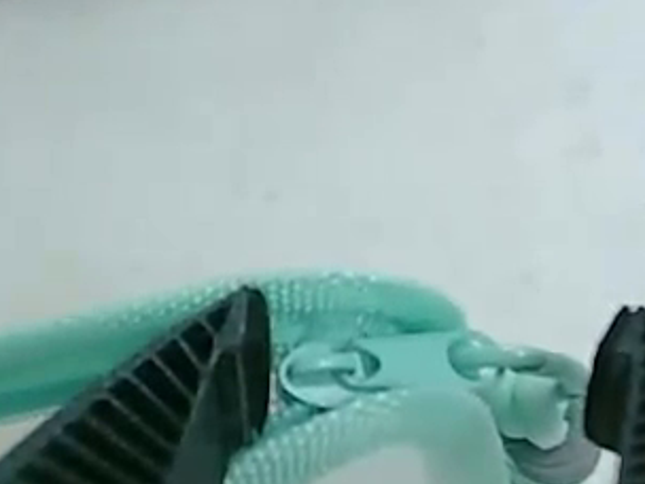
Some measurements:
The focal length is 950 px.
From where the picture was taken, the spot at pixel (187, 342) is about 12.3 centimetres away.
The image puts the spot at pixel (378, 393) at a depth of 14.7 centimetres.
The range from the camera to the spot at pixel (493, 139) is 32.8 centimetres.
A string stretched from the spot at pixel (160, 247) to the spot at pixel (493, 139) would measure 12.3 centimetres.
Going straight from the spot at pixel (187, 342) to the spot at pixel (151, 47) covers 26.8 centimetres.
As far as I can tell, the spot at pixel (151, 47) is 37.1 centimetres from the camera.
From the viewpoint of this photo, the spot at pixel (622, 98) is 32.4 centimetres away.
